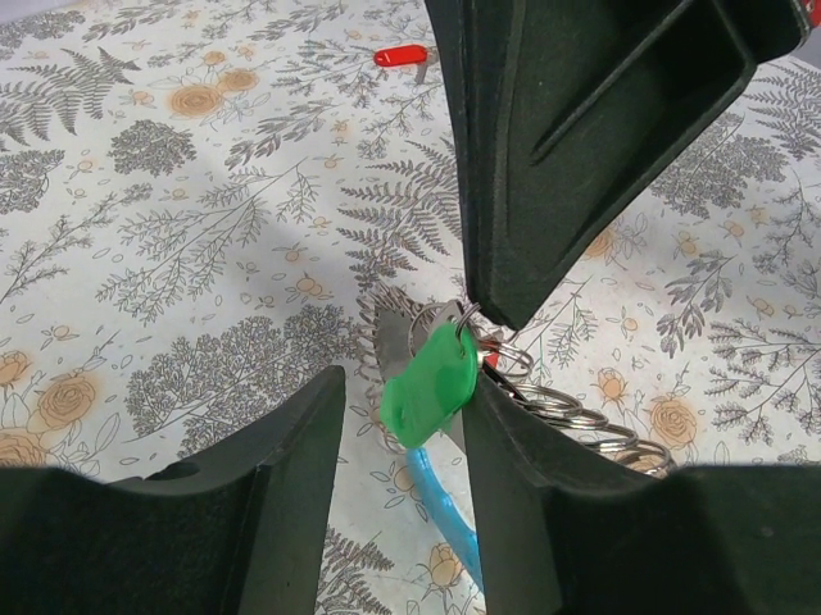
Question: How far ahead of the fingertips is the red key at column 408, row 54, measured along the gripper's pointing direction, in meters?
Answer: 0.381 meters.

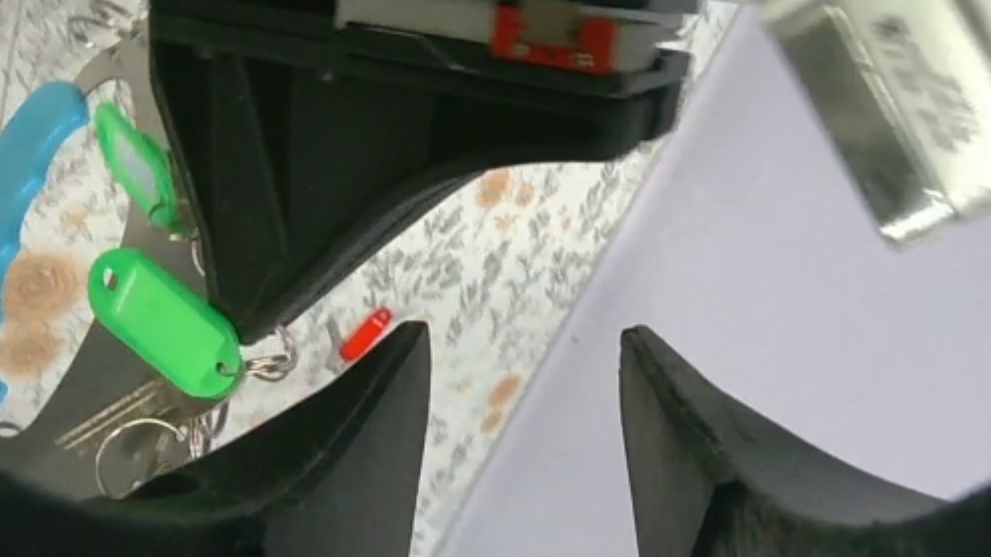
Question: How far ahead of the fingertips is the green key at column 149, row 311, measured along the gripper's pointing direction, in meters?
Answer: 0.026 meters.

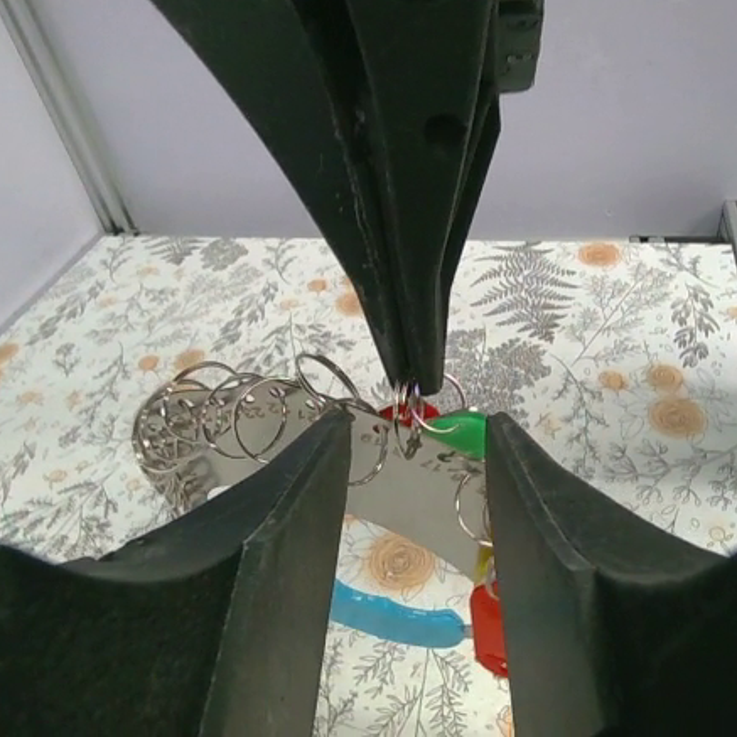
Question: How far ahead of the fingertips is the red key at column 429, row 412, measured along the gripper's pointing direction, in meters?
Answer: 0.019 meters.

